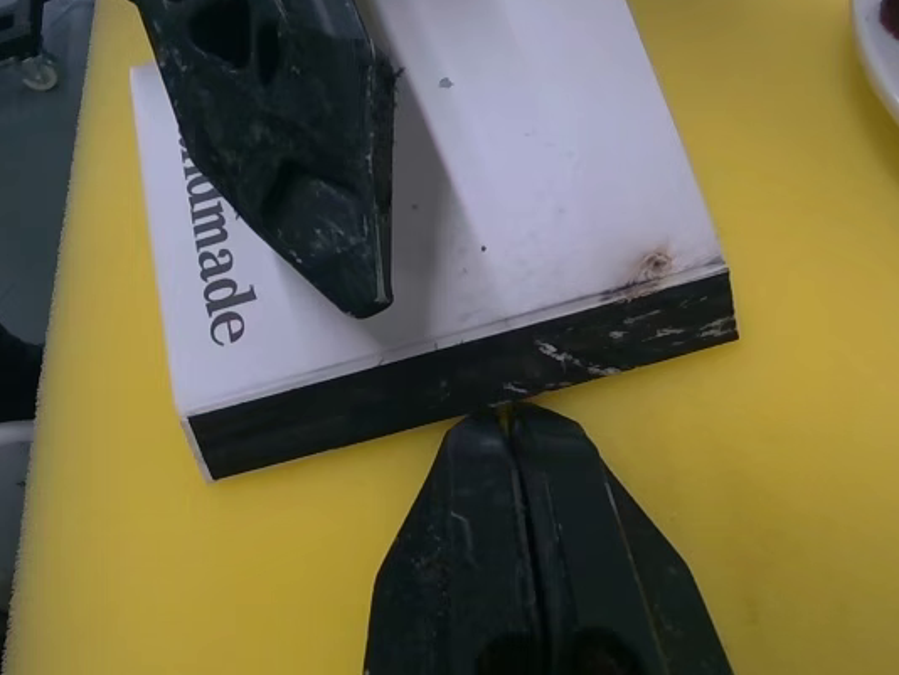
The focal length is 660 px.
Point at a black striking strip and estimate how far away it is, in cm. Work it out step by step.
Pixel: (625, 335)
Opposite edges: (200, 450), (733, 305)
Apparent span = sqrt((733 - 200)^2 + (450 - 305)^2) = 552 px
True span: about 8.5 cm
Distance = focal length * true span / apparent span = 660 * 8.5 / 552 = 10.2 cm
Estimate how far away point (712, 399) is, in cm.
9.6
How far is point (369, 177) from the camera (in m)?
0.071
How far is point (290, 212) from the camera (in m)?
0.076
